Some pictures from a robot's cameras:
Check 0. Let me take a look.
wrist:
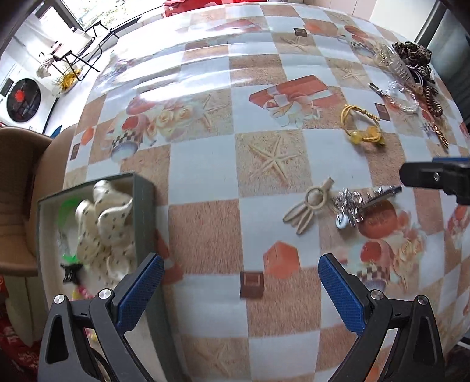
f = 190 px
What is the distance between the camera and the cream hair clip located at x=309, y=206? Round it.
I'd estimate 0.15 meters.

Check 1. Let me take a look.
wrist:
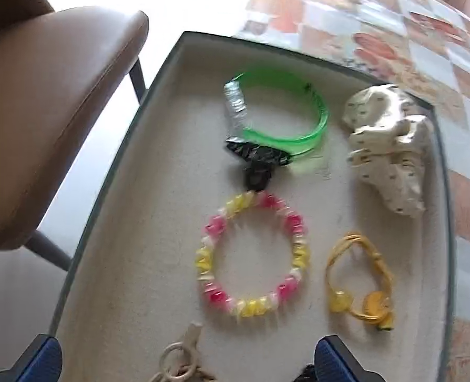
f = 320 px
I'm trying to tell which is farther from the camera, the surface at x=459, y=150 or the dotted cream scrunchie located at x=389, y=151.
I think the surface at x=459, y=150.

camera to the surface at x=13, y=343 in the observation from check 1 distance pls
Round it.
That's 0.60 meters.

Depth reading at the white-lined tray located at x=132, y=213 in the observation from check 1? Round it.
0.19 meters, roughly.

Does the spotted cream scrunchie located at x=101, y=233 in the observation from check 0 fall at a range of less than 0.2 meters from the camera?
Yes.

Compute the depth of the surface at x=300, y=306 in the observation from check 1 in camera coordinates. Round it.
0.17 meters from the camera.

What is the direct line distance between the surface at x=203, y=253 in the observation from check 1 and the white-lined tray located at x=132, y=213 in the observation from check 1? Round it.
approx 0.05 meters

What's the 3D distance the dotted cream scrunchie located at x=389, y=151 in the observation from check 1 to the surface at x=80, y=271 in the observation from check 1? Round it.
Best guess: 0.19 meters.

